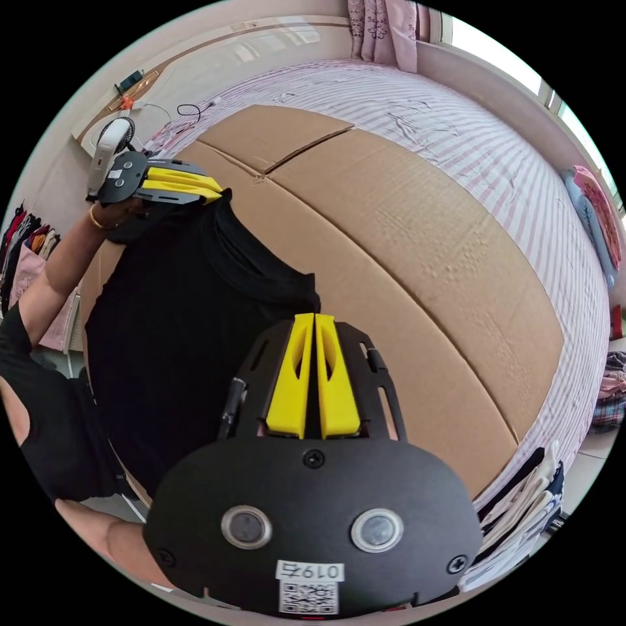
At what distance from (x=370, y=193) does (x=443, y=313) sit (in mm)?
260

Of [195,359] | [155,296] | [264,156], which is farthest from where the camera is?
[264,156]

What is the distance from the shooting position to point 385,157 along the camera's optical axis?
0.316 metres

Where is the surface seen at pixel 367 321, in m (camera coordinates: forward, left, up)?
(0.266, -0.079, -0.008)

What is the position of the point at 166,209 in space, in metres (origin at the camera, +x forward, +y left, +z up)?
(0.357, 0.413, 0.297)

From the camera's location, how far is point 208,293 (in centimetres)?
29.3

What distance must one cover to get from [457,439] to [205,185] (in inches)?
28.27

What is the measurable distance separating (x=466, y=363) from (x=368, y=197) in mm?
347

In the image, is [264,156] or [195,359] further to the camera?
[264,156]

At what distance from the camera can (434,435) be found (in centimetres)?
21.9

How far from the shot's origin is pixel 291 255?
0.298 meters

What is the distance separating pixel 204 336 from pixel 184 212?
0.329 meters

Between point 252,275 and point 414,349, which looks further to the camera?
point 252,275

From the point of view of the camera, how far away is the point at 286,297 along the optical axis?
10.75 inches

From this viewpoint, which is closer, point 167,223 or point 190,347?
point 190,347

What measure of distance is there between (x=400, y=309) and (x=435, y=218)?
0.207m

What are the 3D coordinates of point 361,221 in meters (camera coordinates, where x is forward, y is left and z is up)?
(0.295, -0.084, 0.168)

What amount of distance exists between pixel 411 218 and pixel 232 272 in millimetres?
339

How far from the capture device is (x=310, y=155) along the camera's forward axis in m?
0.341

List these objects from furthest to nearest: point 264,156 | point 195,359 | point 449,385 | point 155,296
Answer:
1. point 264,156
2. point 155,296
3. point 195,359
4. point 449,385

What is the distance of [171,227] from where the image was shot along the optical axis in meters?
0.344

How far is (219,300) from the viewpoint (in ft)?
0.944

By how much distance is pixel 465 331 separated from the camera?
0.242 m
